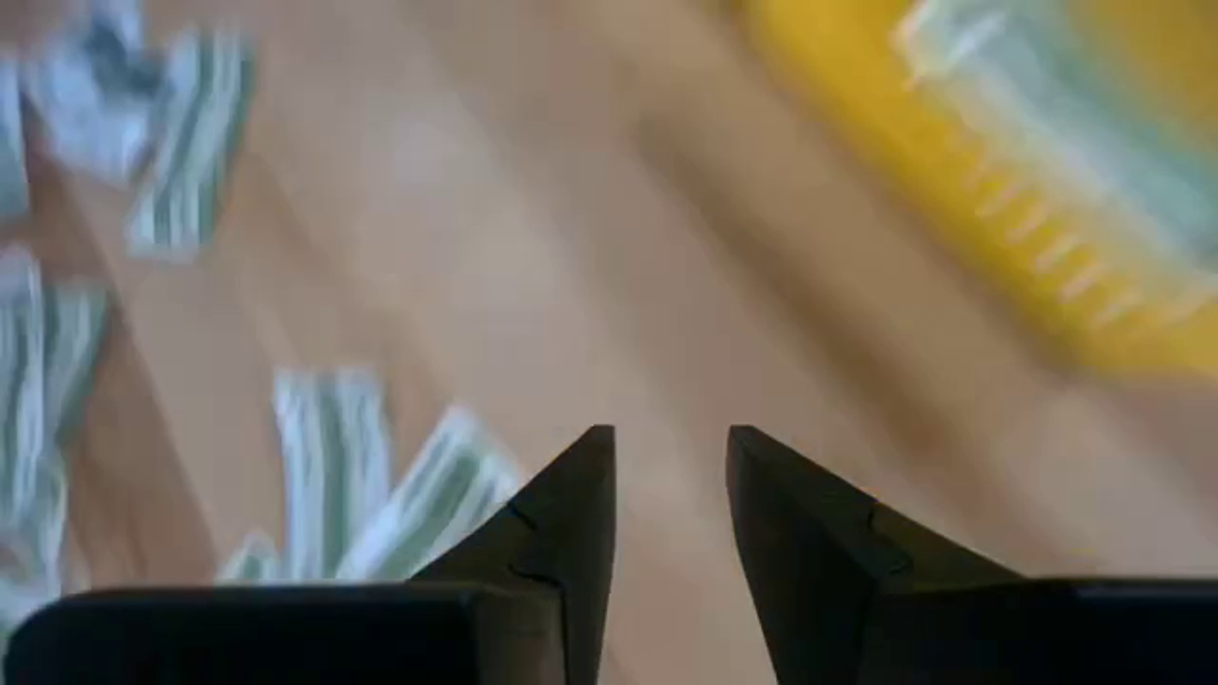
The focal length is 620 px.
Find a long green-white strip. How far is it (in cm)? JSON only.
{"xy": [328, 402], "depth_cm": 19.3}
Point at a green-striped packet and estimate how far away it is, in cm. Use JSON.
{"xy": [172, 229], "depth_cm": 22.8}
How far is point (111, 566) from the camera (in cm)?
19.8
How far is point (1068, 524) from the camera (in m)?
0.139
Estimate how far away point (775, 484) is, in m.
0.080
